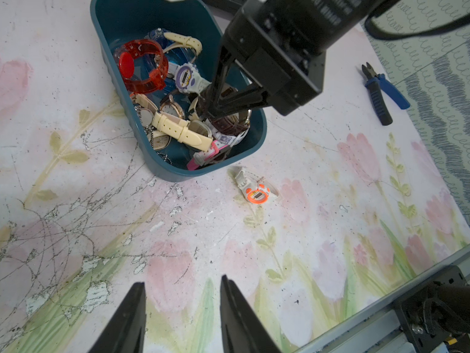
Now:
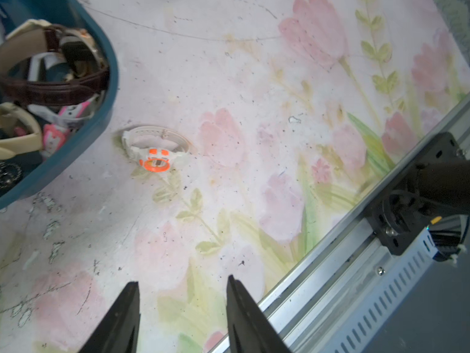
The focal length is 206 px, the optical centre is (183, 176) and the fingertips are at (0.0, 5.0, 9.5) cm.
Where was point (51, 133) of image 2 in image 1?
[212, 147]
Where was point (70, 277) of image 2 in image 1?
[177, 251]
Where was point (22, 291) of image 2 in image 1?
[144, 247]
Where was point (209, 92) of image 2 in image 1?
[290, 166]
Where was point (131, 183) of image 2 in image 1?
[232, 203]
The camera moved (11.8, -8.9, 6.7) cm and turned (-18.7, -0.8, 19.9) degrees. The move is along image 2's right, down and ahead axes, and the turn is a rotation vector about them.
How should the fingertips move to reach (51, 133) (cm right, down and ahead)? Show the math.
In image 1: (212, 147)
Lens distortion: small
With the camera's turn undone = (212, 147) rotated by (18.7, 0.8, -19.9) degrees = (193, 63)
Shift in x = 193 - 51 = 142 px
Pixels from centre = 193 - 183 = 10 px
Depth = (focal length * move right - pixels from centre * move ahead) / shift = (206 * 11.8 - 10 * 6.7) / 142 = (2430.8 - 67) / 142 = 2363.8 / 142 = 16.6 cm
Right of the camera ~ -10.7 cm
Down from the camera ~ -3.3 cm
From the fingertips = (right, down, depth) - fingertips = (-10.7, -3.3, 16.6) - (0.0, 5.0, 9.5) = (-10.7, -8.3, 7.1) cm
Between the fingers? no
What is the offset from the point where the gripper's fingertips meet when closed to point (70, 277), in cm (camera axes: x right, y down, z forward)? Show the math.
In image 1: (177, 251)
Lens distortion: small
With the camera's turn undone = (177, 251) rotated by (18.7, 0.8, -19.9) degrees = (193, 179)
Shift in x = 193 - 70 = 123 px
Pixels from centre = 193 - 183 = 10 px
Depth = (focal length * move right - pixels from centre * move ahead) / shift = (206 * 11.8 - 10 * 6.7) / 123 = (2430.8 - 67) / 123 = 2363.8 / 123 = 19.2 cm
Right of the camera ~ -10.6 cm
Down from the camera ~ 8.8 cm
From the fingertips = (right, down, depth) - fingertips = (-10.6, 8.8, 19.2) - (0.0, 5.0, 9.5) = (-10.6, 3.8, 9.7) cm
Between the fingers? no
